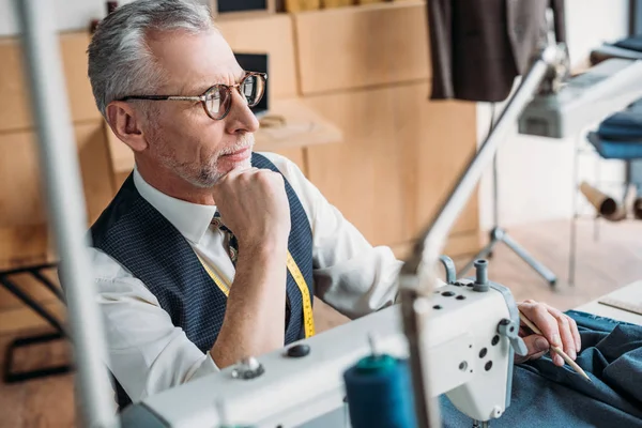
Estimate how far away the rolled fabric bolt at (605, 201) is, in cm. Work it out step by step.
Endpoints: (578, 186), (625, 215)
Actual size ≈ 20.4 cm
Size in the image = √((625 − 578)² + (215 − 186)²) = 55 px
Focal length ≈ 840 px
Distance from the camera = focal length × actual size / size in the image = 840 × 20.4 / 55 = 311.6 cm
